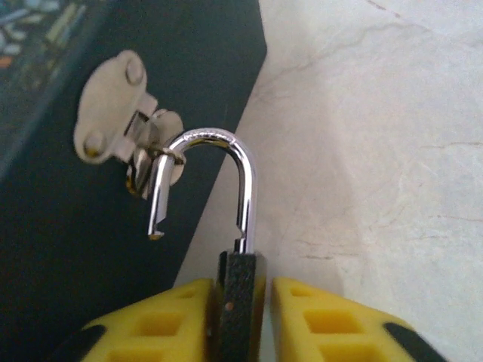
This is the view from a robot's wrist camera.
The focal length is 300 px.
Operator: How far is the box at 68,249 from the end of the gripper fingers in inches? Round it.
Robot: ~2 inches
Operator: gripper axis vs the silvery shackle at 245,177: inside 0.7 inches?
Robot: no
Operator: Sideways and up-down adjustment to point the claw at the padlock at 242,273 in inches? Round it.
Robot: 0 inches left, 1 inch up
